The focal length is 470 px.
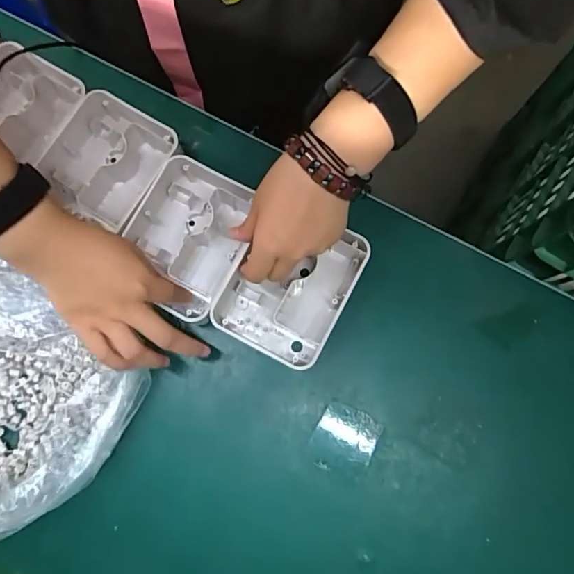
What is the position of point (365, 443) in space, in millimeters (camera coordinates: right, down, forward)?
(69, 137, 412)

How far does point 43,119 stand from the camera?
47.0 cm

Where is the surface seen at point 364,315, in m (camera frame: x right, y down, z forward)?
(0.071, 0.026, 0.434)

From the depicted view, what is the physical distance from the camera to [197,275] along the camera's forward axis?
443 mm

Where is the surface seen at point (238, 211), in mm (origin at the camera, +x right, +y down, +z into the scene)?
(-47, -72, 455)

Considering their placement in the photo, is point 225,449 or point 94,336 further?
point 225,449

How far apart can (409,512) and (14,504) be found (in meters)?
0.31

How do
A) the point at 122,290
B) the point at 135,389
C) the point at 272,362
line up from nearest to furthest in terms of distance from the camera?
the point at 122,290 → the point at 135,389 → the point at 272,362

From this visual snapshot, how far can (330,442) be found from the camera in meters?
0.41

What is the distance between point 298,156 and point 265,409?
224mm

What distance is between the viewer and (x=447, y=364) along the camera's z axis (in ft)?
1.42

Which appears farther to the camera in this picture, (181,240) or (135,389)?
(181,240)

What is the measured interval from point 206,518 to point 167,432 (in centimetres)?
7.9

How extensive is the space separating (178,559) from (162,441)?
9.5 centimetres

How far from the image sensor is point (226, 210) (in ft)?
1.50

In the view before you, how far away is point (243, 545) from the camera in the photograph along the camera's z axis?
1.288 ft

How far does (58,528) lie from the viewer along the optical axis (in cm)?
39.6

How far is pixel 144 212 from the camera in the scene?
41.9 centimetres

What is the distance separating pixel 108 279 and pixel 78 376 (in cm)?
10.8

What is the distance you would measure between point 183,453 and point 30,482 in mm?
117

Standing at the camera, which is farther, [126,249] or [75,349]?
[75,349]

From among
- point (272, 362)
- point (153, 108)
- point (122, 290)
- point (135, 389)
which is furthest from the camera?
point (153, 108)

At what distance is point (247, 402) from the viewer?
42.6 cm
